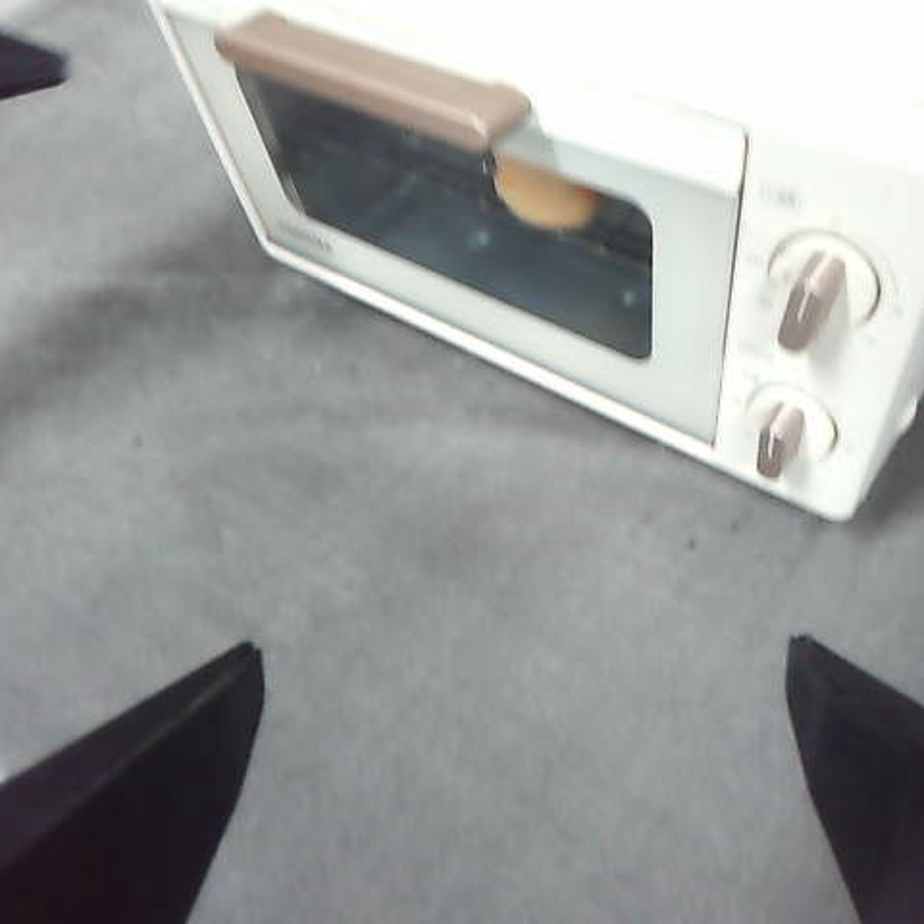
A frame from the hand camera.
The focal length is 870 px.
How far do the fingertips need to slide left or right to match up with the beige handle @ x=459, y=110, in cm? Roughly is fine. left: 2 cm
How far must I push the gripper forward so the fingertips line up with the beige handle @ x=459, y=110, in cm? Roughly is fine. about 22 cm
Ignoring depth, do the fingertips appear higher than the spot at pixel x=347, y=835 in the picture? yes
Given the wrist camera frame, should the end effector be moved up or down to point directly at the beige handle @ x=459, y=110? up
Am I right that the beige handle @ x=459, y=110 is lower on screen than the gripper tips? no
